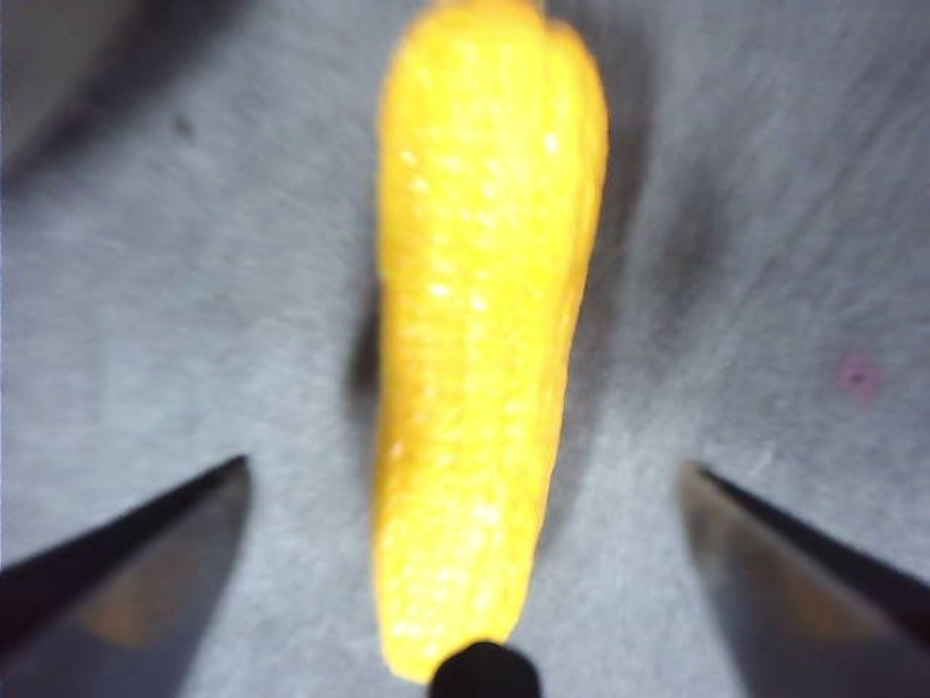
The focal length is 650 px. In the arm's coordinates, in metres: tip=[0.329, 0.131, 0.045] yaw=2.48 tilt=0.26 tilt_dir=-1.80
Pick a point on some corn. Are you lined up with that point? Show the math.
Corn: pixel (487, 322)
Spot straight below the gripper: (481, 504)
Gap right in the picture: about 0.001 m
Gap up in the picture: about 0.035 m
Picture right, in the arm's axes = (cos(yaw), sin(yaw)) = (cos(2.48), sin(2.48)) = (-0.789, 0.614)
Picture up, in the arm's axes = (-sin(yaw), cos(yaw)) = (-0.614, -0.789)
Move = gap right * picture right + gap up * picture up = 0.001 * (-0.789, 0.614) + 0.035 * (-0.614, -0.789) = (-0.022, -0.027) m
Goal = tip + move = (0.329, 0.131) + (-0.022, -0.027) = (0.307, 0.104) m
Length of the move = sqrt((-0.022)^2 + (-0.027)^2) = 0.035 m
Lined up (within 0.02 m)? 0.035 >= 0.02, so no
